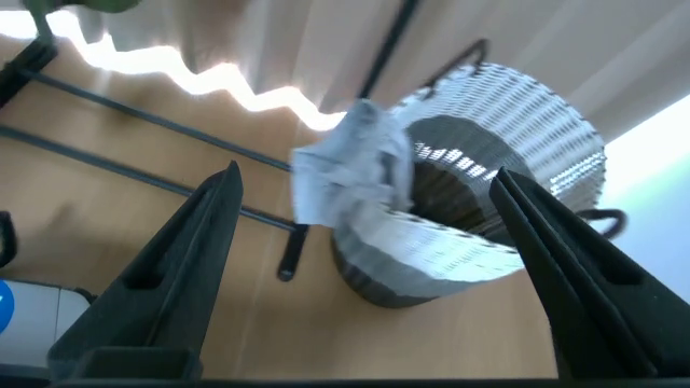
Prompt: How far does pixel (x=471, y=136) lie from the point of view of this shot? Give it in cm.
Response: Approx. 74.1 cm

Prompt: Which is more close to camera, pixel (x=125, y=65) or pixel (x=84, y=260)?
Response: Pixel (x=84, y=260)

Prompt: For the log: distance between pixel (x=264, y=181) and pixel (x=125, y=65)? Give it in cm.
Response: Approx. 44.3 cm

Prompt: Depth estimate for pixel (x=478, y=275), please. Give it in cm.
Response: Approx. 51.7 cm

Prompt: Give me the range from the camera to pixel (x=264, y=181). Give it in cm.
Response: Approx. 84.6 cm

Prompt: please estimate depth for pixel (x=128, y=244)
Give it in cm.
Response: Approx. 69.7 cm

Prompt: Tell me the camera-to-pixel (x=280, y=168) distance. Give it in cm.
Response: Approx. 87.0 cm

